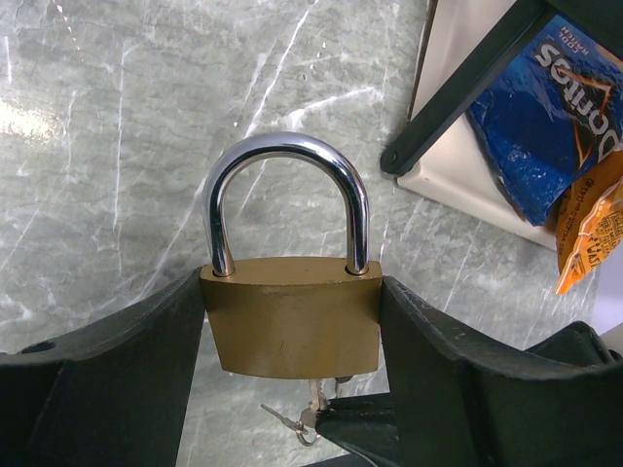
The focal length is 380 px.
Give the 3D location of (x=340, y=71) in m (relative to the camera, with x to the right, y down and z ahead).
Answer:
(0.023, -0.123, 0.285)

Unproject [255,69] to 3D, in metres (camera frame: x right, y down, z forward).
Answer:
(-0.035, -0.107, 0.244)

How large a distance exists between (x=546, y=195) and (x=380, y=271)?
0.31 metres

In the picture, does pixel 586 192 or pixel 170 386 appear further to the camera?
pixel 586 192

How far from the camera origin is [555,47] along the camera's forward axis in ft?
1.18

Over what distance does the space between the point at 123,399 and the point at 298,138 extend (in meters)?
0.09

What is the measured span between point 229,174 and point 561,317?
660 mm

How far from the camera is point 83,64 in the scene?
0.19 meters

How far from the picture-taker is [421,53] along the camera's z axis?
0.34 meters

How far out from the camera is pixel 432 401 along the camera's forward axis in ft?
0.27

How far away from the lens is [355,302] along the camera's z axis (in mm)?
136

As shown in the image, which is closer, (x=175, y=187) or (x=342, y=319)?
(x=342, y=319)

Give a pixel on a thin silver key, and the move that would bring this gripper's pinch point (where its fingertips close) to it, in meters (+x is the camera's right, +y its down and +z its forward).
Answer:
(317, 393), offset (0.009, 0.056, 0.028)

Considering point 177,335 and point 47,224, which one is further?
point 47,224

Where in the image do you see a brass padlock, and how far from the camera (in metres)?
(290, 316), 0.133 metres

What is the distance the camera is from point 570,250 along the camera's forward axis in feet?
1.37

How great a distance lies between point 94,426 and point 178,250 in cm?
16.5

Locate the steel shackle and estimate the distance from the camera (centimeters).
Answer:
(287, 146), 12.0 centimeters

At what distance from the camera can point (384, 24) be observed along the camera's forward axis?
30.7cm

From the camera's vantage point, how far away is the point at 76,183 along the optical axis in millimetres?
192
